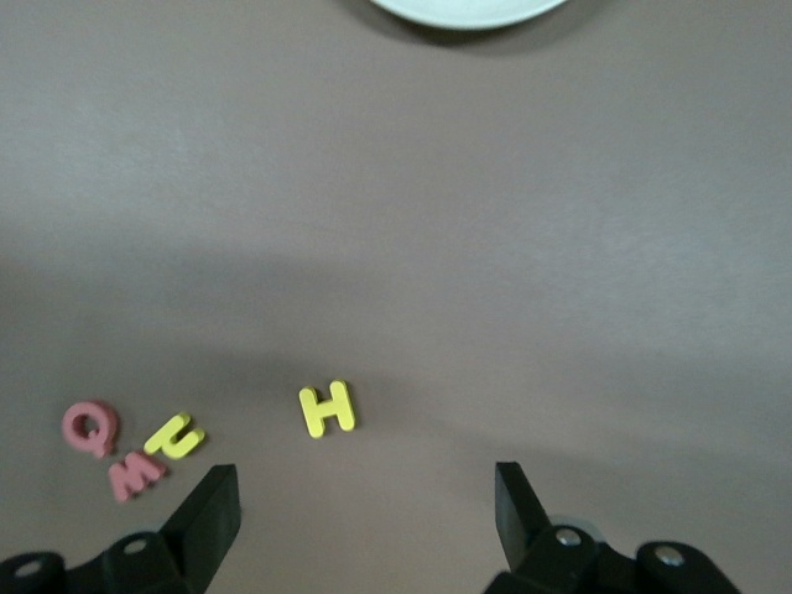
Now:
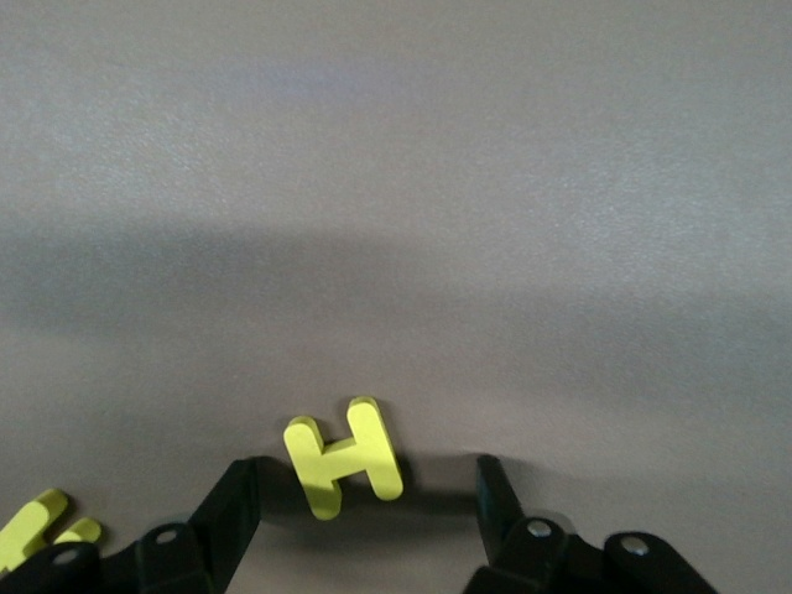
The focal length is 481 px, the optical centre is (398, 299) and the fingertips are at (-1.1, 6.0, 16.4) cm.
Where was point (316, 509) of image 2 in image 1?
[311, 431]
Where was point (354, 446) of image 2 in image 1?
[332, 402]
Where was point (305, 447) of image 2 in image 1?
[308, 400]
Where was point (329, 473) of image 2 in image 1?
[319, 414]
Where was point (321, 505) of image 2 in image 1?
[314, 429]
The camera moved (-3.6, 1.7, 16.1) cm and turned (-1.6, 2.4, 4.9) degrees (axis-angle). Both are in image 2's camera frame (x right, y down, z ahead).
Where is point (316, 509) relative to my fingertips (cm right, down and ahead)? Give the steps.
In image 1: (311, 431)
Lens distortion: small
Without the rotation = (311, 431) rotated by (1.6, -2.4, -4.9) degrees = (302, 425)
Disparity in y = 425 − 509 = -84 px
Pixels from centre = 425 − 299 = 126 px
Depth = (focal length × move down − pixels from centre × move ahead) ÷ disparity = (481 × 1.7 − 126 × 16.1) ÷ (-84) = (817.7 − 2028.6) ÷ (-84) = -1210.9 ÷ (-84) = 14.4 cm
Right of the camera = (x − centre x) × depth ÷ focal length = (316 − 398) × 14.4 ÷ 481 = -2.5 cm
Down from the camera = (y − centre y) × depth ÷ focal length = (509 − 299) × 14.4 ÷ 481 = 6.3 cm
From the fingertips = (right, down, depth) − fingertips = (-2.5, 6.3, 14.4) − (-1.1, 6.0, 16.4) = (-1.4, 0.3, -2.0) cm
Would closing now pinch that exact spot? yes
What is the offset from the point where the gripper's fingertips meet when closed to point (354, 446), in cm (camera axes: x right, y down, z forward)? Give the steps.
In image 1: (332, 402)
Lens distortion: small
Without the rotation = (332, 402) rotated by (1.6, -2.4, -4.9) degrees = (320, 395)
Disparity in y = 395 − 446 = -51 px
Pixels from centre = 395 − 299 = 96 px
Depth = (focal length × move down − pixels from centre × move ahead) ÷ disparity = (481 × 1.7 − 96 × 16.1) ÷ (-51) = (817.7 − 1545.6) ÷ (-51) = -727.9 ÷ (-51) = 14.3 cm
Right of the camera = (x − centre x) × depth ÷ focal length = (354 − 398) × 14.3 ÷ 481 = -1.3 cm
Down from the camera = (y − centre y) × depth ÷ focal length = (446 − 299) × 14.3 ÷ 481 = 4.4 cm
From the fingertips = (right, down, depth) − fingertips = (-1.3, 4.4, 14.3) − (-1.1, 6.0, 16.4) = (-0.2, -1.6, -2.1) cm
Would closing now pinch that exact spot? maybe
